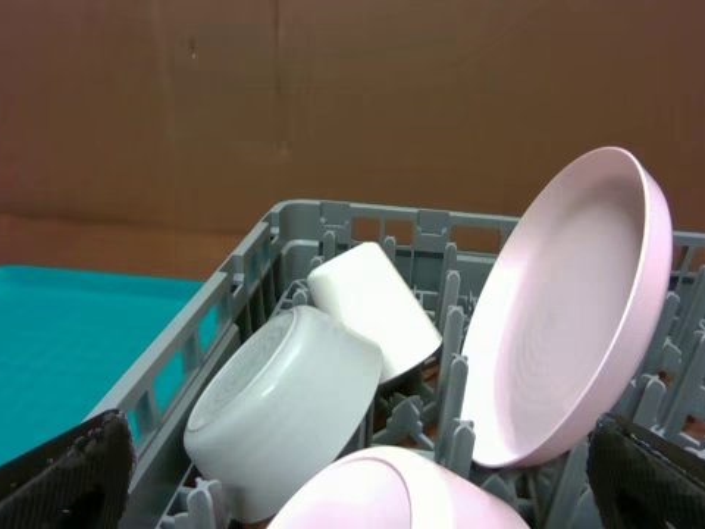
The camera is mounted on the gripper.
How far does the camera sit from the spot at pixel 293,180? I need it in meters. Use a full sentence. The distance between the lens and the spot at pixel 293,180 is 0.615 m.
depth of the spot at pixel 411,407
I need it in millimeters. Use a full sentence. The distance between the lens and the spot at pixel 411,407 is 314 mm.
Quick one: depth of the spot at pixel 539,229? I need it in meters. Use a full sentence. The z-distance from the camera to the spot at pixel 539,229 is 0.329 m.
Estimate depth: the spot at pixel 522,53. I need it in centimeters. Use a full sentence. The depth of the spot at pixel 522,53 is 51.7 cm.
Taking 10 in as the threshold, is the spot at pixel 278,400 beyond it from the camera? No
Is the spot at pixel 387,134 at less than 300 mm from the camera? No
